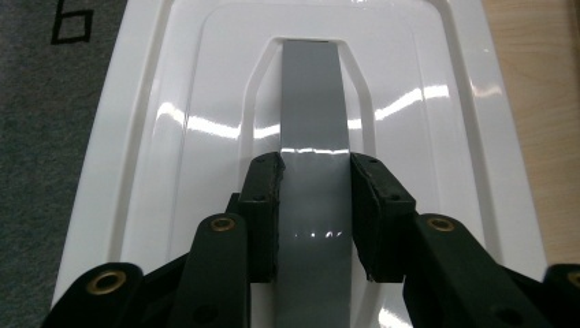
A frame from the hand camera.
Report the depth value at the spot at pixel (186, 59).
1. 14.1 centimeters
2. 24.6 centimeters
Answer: 1
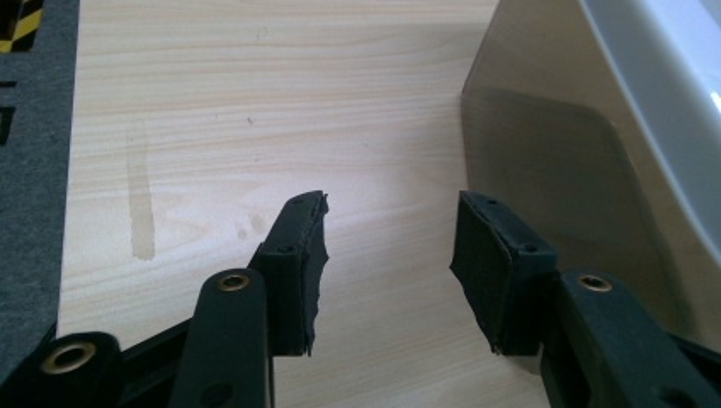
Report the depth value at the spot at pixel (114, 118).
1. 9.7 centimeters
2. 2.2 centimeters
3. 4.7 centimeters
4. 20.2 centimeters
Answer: 4
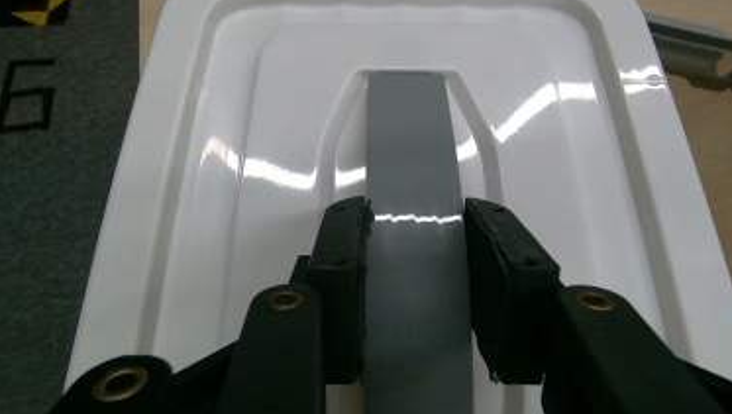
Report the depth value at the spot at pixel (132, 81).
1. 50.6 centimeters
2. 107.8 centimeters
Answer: 2
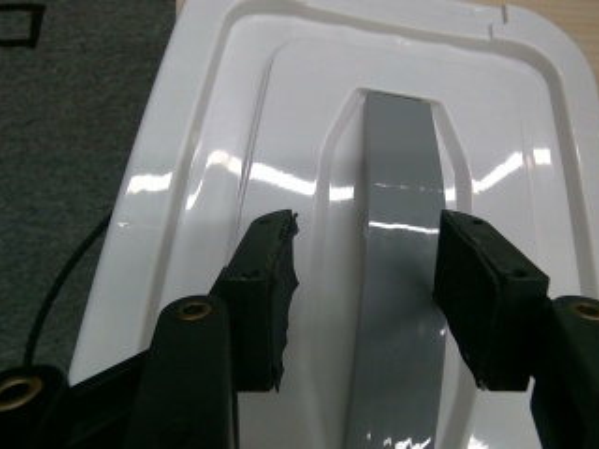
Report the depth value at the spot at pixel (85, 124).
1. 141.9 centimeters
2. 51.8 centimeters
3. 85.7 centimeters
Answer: 3
